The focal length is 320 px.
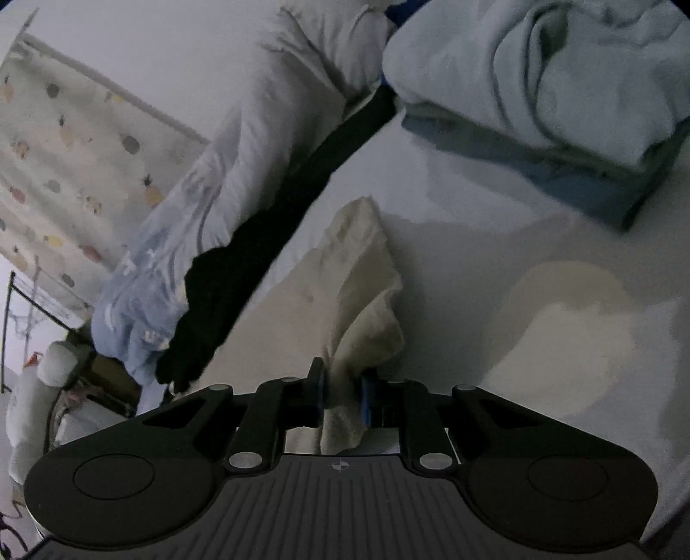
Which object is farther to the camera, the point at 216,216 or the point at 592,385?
the point at 216,216

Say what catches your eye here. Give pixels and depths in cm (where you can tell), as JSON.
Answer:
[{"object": "bed", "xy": [496, 206], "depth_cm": 23.2}, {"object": "cream cloth", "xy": [366, 275]}]

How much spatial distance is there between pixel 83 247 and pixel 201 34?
1.066 m

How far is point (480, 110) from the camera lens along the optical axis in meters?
0.199

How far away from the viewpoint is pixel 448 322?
21.3cm

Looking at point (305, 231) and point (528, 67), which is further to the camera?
point (305, 231)

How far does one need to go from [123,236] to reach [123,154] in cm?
36.3

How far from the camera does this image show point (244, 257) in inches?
25.06

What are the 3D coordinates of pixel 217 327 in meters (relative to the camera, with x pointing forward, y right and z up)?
(0.558, -0.223, -0.068)

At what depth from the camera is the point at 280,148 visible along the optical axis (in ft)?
2.254

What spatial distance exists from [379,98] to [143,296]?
793 millimetres

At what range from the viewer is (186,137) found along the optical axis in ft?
3.549

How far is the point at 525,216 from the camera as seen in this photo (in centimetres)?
20.4

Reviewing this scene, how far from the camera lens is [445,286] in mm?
233

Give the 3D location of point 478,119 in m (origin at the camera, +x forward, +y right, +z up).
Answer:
(0.210, 0.106, 0.132)

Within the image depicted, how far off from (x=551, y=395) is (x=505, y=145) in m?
0.198

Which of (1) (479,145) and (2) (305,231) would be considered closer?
(1) (479,145)

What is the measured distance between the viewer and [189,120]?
1.056 m
